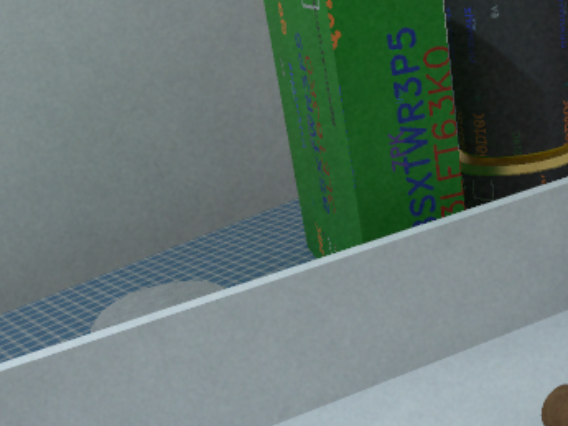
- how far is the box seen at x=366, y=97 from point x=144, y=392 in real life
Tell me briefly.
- approx 18.6 centimeters
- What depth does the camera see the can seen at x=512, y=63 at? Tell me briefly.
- 50.5 centimeters, roughly.
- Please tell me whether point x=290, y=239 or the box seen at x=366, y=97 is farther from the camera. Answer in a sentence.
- Point x=290, y=239 is the farther one.
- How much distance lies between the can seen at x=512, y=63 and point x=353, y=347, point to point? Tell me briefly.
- Best guess: 19.8 centimeters.
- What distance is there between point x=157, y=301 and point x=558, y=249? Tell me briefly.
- Close to 22.9 centimeters.
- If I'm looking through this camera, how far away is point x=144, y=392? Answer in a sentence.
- I'd estimate 38.4 centimeters.
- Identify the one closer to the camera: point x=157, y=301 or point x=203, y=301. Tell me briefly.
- Point x=203, y=301, by the look of it.
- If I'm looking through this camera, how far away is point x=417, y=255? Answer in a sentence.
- The camera is 42.8 centimeters from point x=417, y=255.
